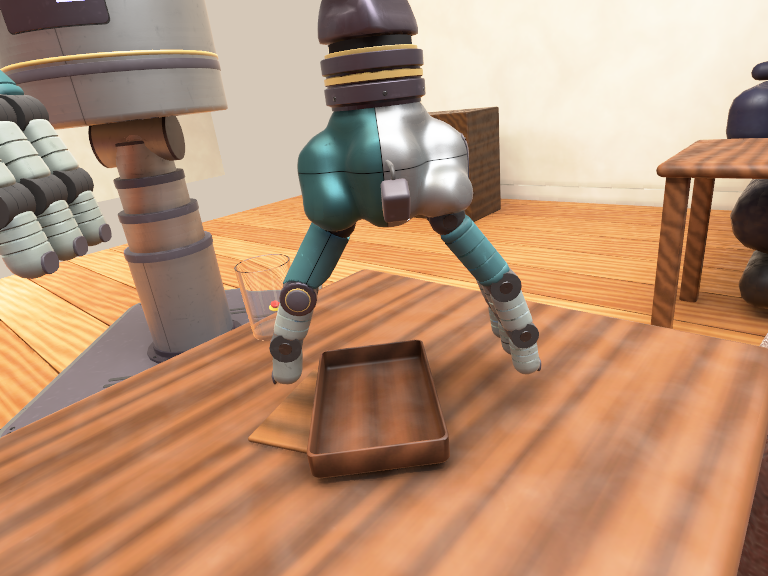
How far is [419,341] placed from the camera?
558 mm

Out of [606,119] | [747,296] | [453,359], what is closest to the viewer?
[453,359]

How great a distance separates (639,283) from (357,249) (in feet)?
4.462

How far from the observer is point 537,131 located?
3016mm

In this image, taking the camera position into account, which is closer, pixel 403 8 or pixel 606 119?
pixel 403 8

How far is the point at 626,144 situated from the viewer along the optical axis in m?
2.709

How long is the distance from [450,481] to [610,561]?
0.410ft

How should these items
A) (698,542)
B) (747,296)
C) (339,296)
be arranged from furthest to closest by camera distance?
(747,296) → (339,296) → (698,542)

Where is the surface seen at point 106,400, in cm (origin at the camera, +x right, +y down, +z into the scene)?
(-33.2, 13.4, 57.3)

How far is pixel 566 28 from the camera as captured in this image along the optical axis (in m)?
2.706

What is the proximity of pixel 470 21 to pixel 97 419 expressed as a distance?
3.240 metres

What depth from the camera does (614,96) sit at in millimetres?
2665

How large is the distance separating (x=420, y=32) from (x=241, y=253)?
1979mm

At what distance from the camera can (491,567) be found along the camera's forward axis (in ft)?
1.051

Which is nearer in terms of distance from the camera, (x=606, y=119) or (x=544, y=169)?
(x=606, y=119)

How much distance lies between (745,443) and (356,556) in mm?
331

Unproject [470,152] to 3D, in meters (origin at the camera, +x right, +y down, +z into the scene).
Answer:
(0.482, -0.755, 2.670)

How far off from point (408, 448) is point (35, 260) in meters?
0.296

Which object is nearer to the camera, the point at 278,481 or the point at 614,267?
the point at 278,481

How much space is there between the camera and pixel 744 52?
224.6cm

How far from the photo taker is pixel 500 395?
1.627ft

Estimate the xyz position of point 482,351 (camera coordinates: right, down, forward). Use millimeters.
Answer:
(120, 77, 582)

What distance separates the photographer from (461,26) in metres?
3.105
